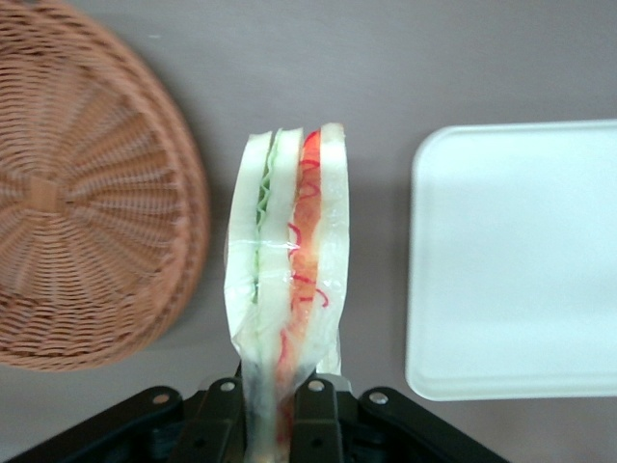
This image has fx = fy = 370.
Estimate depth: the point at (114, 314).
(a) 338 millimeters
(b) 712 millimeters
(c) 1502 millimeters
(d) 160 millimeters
(a) 338 millimeters
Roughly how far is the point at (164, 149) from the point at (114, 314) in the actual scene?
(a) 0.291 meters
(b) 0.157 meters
(b) 0.157 meters
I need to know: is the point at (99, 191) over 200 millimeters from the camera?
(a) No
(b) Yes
(b) Yes
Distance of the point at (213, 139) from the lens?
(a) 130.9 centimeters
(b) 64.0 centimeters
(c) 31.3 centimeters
(c) 31.3 centimeters
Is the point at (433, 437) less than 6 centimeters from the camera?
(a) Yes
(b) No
(b) No
